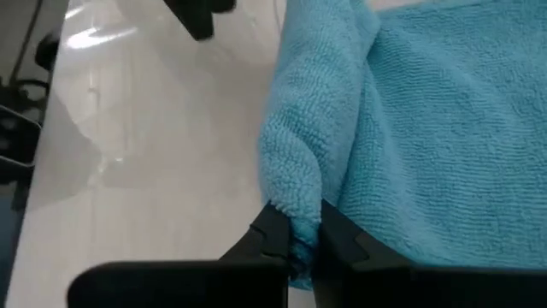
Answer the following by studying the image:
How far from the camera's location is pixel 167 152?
0.183m

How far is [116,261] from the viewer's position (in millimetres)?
163

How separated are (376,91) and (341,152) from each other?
0.063m

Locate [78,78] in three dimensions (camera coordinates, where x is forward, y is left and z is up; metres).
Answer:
(0.251, 0.181, 0.071)

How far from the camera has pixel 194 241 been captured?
15.0 centimetres

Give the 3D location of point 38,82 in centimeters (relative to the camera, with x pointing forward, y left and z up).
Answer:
(26.0, 22.6, 6.9)

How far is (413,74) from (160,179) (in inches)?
6.50

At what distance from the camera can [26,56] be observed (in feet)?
0.951

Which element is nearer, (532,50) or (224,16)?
(532,50)

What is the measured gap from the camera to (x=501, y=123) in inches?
5.32

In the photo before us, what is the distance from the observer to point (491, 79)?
0.148 meters

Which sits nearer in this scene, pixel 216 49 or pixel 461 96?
pixel 461 96

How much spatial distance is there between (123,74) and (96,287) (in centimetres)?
24.2

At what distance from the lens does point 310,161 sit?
0.328ft

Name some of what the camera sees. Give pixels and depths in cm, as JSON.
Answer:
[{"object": "towel", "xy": [410, 128], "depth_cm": 14.6}]

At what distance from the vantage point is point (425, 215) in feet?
0.408

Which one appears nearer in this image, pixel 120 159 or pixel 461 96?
pixel 461 96
